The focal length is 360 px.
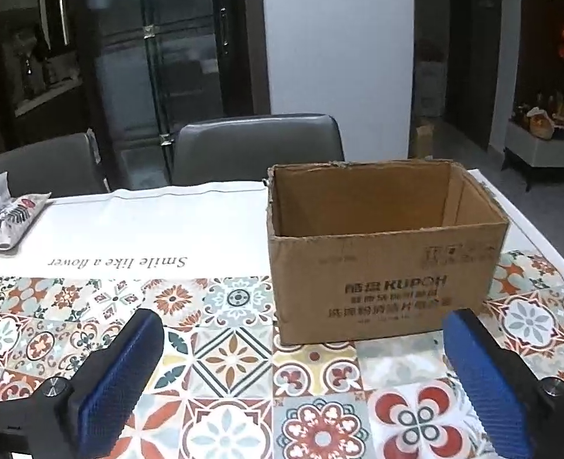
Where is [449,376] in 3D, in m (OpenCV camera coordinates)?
(0.175, 0.158, 0.330)

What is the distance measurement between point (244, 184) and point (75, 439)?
2.262 ft

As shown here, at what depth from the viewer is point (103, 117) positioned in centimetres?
151.8

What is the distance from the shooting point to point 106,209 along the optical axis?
0.70m

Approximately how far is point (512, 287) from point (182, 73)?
4.812 feet

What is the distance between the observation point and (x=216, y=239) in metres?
0.58

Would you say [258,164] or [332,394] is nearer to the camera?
[332,394]

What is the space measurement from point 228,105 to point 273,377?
1337 millimetres

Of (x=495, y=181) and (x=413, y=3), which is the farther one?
(x=495, y=181)

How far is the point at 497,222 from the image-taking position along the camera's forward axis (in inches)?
12.52

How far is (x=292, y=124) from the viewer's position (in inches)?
29.98

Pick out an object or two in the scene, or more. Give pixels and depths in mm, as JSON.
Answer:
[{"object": "cardboard box", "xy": [387, 282], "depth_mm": 331}]

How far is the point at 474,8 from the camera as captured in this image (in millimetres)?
2351

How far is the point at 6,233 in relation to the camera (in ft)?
1.86

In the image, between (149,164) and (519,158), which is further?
(519,158)

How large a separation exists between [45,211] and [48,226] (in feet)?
0.29

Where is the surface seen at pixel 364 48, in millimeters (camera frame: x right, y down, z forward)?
(322, -715, 1269)

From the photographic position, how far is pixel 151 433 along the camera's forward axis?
30.3 centimetres
